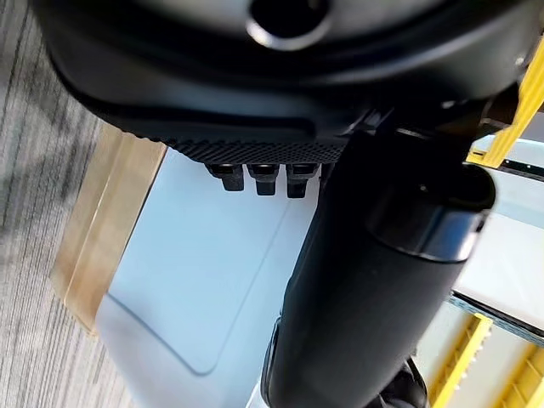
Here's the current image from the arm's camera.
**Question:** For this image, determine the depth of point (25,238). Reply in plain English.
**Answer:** From the viewpoint of this photo, point (25,238) is 41.1 centimetres away.

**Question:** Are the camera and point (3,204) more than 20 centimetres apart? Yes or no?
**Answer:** yes

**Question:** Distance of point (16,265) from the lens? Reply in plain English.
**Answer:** Looking through the camera, point (16,265) is about 41.5 centimetres away.

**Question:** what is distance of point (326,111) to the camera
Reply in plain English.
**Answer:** The camera is separated from point (326,111) by 5.2 centimetres.

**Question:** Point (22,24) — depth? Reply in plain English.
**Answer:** By my estimate, point (22,24) is 32.0 centimetres from the camera.

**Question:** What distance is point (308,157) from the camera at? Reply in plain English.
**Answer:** The distance from the camera to point (308,157) comes out to 8.3 centimetres.

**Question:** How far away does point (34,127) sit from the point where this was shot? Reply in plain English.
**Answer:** The z-distance from the camera to point (34,127) is 37.1 centimetres.

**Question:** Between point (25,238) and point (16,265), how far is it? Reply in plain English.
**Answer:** The Euclidean distance from point (16,265) to point (25,238) measures 4.9 centimetres.

